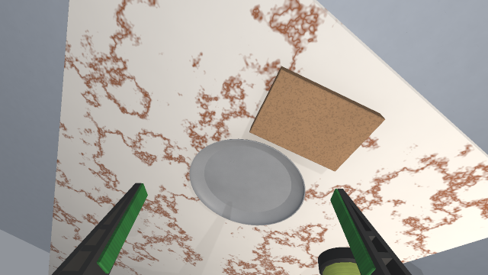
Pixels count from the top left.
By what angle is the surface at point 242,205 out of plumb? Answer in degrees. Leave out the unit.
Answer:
90
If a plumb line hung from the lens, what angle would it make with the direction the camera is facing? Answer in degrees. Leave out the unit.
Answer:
34
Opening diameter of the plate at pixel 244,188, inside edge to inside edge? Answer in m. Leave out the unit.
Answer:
0.156
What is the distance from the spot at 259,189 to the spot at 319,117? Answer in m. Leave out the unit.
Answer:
0.136
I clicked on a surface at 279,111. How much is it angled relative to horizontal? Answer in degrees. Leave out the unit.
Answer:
0
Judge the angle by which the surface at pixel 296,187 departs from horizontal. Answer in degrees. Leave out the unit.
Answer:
29
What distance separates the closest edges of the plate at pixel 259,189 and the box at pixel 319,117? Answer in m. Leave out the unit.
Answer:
0.006
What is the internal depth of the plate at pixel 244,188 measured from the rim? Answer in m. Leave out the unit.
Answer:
0.011
